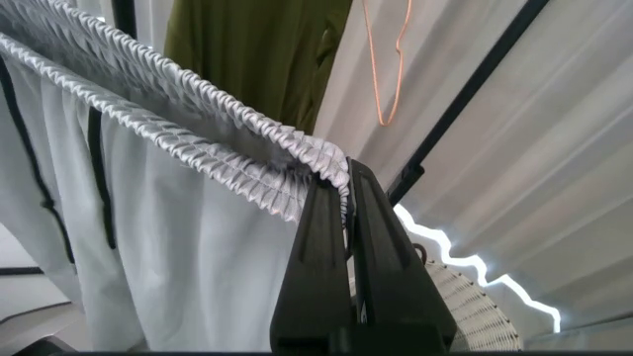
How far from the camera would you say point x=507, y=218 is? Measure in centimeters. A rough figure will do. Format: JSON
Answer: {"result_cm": 128}
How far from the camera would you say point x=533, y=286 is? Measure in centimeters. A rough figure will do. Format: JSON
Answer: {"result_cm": 142}
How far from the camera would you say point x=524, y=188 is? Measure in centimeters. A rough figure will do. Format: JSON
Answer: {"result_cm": 118}
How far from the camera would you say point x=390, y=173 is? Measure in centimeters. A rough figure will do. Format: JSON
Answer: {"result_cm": 138}
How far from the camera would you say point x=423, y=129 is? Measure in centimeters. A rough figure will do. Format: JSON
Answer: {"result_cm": 122}
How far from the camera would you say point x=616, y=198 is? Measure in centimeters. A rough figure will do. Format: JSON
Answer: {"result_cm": 105}
